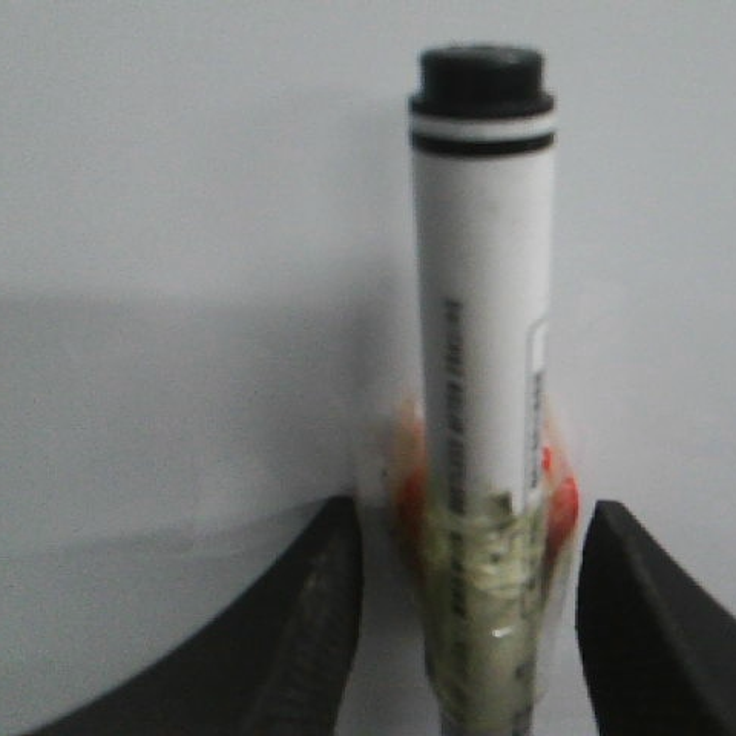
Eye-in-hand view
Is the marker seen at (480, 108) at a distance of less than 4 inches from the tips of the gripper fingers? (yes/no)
yes
